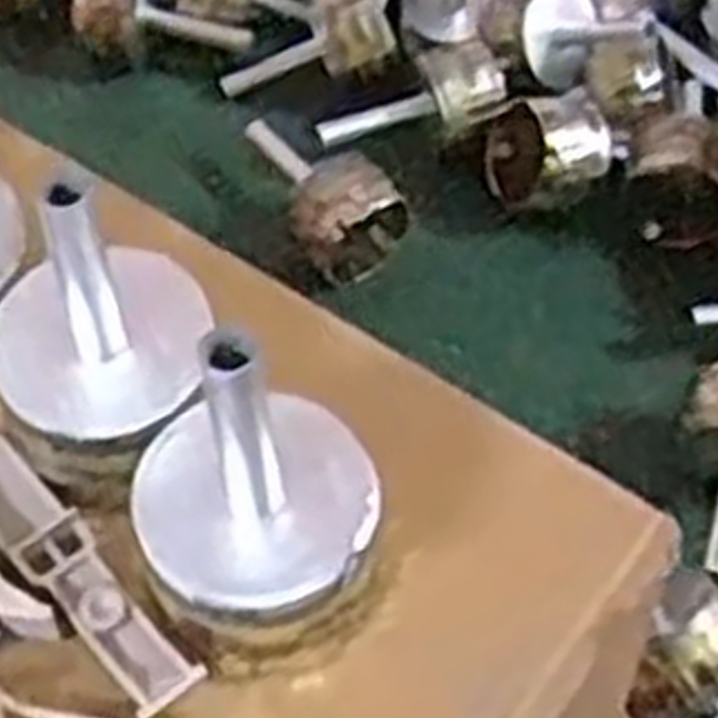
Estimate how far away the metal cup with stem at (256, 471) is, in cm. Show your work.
Opposite edges: (317, 402), (198, 627)
Actual size ≈ 6.2 cm
Size in pixels = √((317 − 198)² + (627 − 402)²) = 255 px
Focal length ≈ 1700 px
Depth = focal length × actual size / size in pixels = 1700 × 6.2 / 255 = 41.3 cm
